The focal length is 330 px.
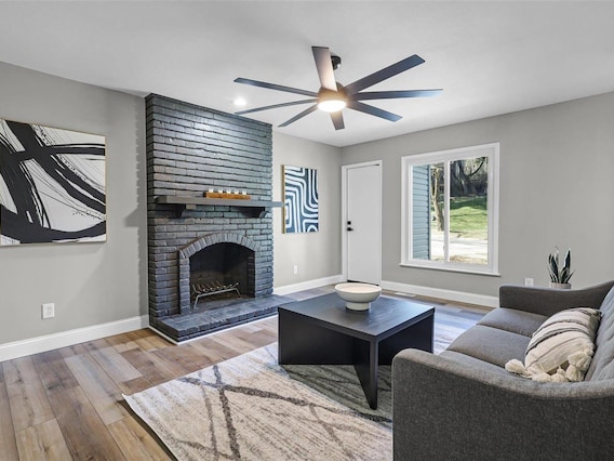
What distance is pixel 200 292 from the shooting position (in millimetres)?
3969

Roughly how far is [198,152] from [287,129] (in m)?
1.50

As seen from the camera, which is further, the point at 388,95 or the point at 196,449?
the point at 388,95

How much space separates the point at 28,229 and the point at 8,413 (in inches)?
57.2

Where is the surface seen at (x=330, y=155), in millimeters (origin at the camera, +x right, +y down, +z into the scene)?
(386, -1285, 5627)

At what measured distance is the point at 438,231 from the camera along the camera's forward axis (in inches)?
190

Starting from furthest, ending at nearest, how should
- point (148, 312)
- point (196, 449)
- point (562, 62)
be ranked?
point (148, 312) → point (562, 62) → point (196, 449)

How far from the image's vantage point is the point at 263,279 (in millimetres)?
4289

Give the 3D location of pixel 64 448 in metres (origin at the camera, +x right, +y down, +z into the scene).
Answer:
(-1.23, 1.10, 1.60)

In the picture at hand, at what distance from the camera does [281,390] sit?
2.17 meters

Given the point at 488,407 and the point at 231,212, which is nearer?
the point at 488,407

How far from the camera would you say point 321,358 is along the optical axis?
2.53 metres

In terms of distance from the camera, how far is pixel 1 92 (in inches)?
99.5

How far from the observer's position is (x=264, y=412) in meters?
1.92

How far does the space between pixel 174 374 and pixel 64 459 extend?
86 cm

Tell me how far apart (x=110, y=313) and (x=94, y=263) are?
0.53 metres

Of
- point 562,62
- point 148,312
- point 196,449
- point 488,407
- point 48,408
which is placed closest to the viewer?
point 488,407

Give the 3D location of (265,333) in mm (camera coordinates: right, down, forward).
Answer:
(-420, 1027, 3243)

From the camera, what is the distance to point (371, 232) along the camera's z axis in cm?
547

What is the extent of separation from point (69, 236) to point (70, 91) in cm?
132

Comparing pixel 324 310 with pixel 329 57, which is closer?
pixel 329 57

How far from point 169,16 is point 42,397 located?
2583 millimetres

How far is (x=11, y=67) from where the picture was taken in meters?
2.57
